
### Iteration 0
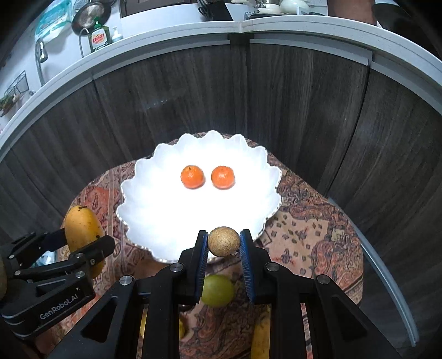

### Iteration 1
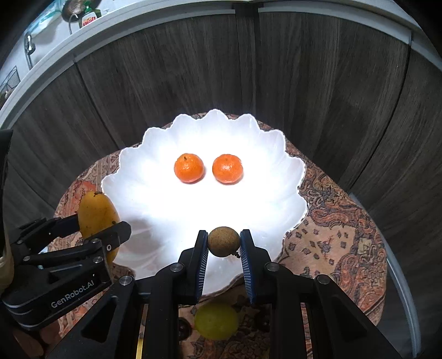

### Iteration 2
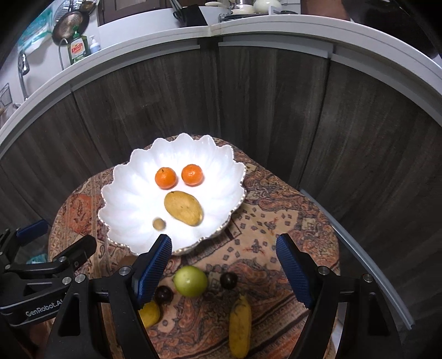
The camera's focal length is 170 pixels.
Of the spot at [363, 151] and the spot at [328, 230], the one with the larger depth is the spot at [328, 230].
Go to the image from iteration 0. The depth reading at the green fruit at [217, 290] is 0.185 m.
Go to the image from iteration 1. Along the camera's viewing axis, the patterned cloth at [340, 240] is 0.193 m out.
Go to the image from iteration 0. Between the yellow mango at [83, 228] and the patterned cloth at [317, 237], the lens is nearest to the yellow mango.
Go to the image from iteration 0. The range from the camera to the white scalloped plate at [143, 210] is 0.297 m.
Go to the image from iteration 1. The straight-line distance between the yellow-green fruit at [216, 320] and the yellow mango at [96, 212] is 0.153 m.
